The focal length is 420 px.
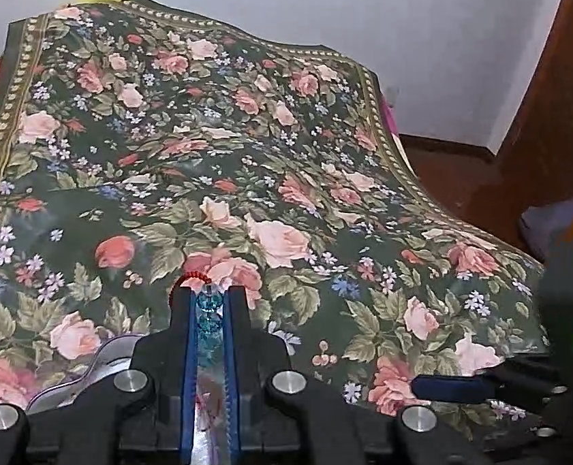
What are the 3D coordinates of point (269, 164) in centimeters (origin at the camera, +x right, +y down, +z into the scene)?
(-2.0, -8.0, 49.2)

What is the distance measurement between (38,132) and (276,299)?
1.216 ft

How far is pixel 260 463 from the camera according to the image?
7.1 centimetres

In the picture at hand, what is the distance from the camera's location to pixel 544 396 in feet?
0.62

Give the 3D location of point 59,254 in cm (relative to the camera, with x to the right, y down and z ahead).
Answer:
(-16.2, 1.8, 27.1)

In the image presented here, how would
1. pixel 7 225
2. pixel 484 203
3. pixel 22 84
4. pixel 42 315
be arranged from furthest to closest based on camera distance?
pixel 484 203
pixel 22 84
pixel 7 225
pixel 42 315

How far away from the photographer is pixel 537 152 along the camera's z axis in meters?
1.87

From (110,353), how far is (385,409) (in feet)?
0.64

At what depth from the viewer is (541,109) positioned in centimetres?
183.1

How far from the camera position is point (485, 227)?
174.0 centimetres

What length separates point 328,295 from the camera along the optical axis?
1.007 feet

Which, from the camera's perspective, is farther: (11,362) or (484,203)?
(484,203)

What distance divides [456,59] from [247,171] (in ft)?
5.83

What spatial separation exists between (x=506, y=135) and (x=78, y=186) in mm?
2294

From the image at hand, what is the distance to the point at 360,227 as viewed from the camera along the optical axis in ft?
1.54

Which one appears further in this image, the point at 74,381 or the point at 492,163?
the point at 492,163

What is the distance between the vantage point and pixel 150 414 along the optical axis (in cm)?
7.4

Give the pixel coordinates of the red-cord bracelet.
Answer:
(208,306)
